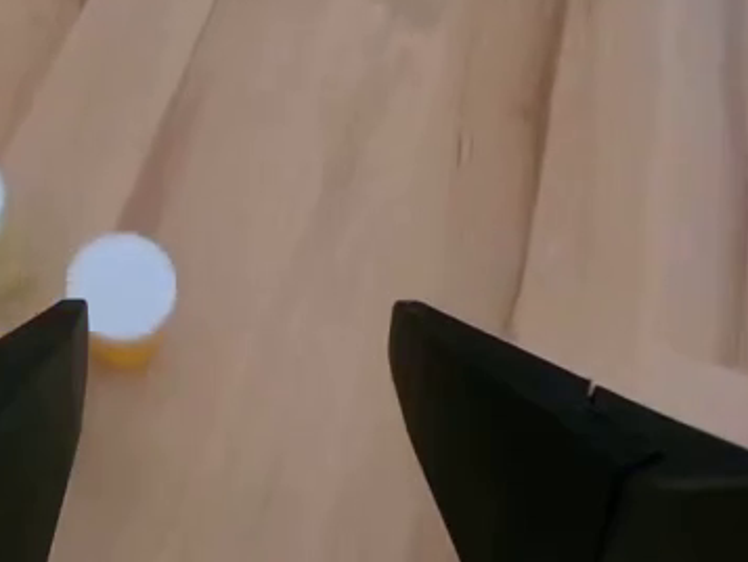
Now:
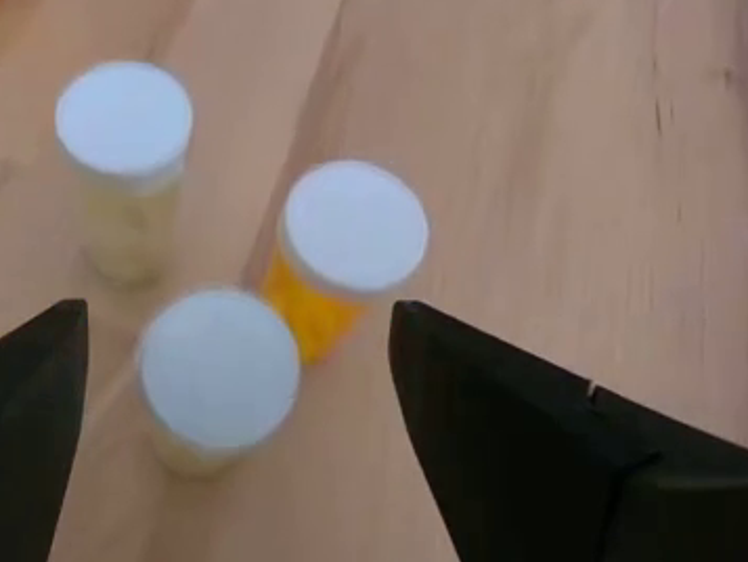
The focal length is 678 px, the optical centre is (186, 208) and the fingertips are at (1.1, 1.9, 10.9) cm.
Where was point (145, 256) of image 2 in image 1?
[5, 280]
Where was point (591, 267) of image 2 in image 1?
[383, 282]
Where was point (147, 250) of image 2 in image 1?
[9, 272]
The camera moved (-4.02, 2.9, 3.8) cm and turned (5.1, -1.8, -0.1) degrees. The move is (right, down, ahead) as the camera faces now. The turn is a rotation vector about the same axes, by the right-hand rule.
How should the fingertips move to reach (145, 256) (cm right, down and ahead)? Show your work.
In image 1: (5, 280)
Lens distortion: small
Corrected for the turn = (5, 280) rotated by (-5.1, 1.8, 0.1) degrees = (25, 341)
Parallax in x = 25 - 145 = -120 px
Pixels from centre = 25 - 186 = -161 px
Depth = (focal length * move right - pixels from centre * move ahead) / parallax = (678 * (-4.02) - (-161) * 3.8) / (-120) = (-2725.56 - (-611.8)) / (-120) = -2113.76 / (-120) = 17.6 cm
Right of the camera = (x - centre x) * depth / focal length = (145 - 186) * 17.6 / 678 = -1.1 cm
Down from the camera = (y - centre y) * depth / focal length = (256 - 208) * 17.6 / 678 = 1.2 cm
Offset = (right, down, depth) - fingertips = (-1.1, 1.2, 17.6) - (1.1, 1.9, 10.9) = (-2.2, -0.7, 6.7) cm
Between the fingers? no
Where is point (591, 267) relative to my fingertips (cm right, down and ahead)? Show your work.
In image 1: (383, 282)
Lens distortion: small
Corrected for the turn = (383, 282) rotated by (-5.1, 1.8, 0.1) degrees = (409, 345)
Parallax in x = 409 - 591 = -182 px
Pixels from centre = 409 - 186 = 223 px
Depth = (focal length * move right - pixels from centre * move ahead) / parallax = (678 * (-4.02) - 223 * 3.8) / (-182) = (-2725.56 - 847.4) / (-182) = -3572.96 / (-182) = 19.6 cm
Right of the camera = (x - centre x) * depth / focal length = (591 - 186) * 19.6 / 678 = 11.7 cm
Down from the camera = (y - centre y) * depth / focal length = (267 - 208) * 19.6 / 678 = 1.7 cm
Offset = (right, down, depth) - fingertips = (11.7, 1.7, 19.6) - (1.1, 1.9, 10.9) = (10.6, -0.2, 8.7) cm
Between the fingers? no
